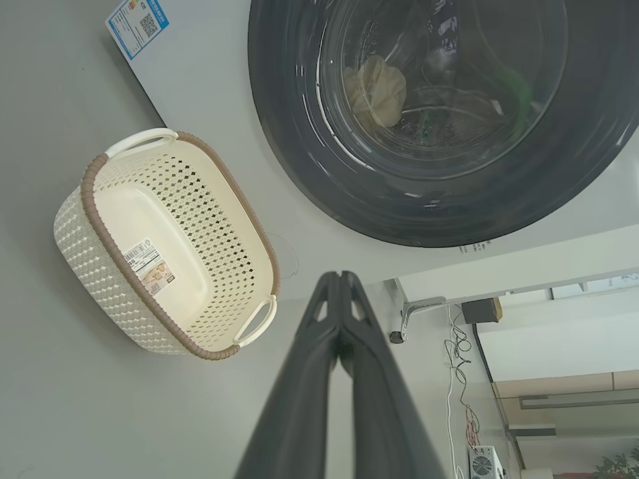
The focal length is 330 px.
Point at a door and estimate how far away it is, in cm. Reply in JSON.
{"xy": [611, 133], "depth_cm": 35.0}
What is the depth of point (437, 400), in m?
1.667
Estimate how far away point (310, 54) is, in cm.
43.3
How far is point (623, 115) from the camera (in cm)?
33.9
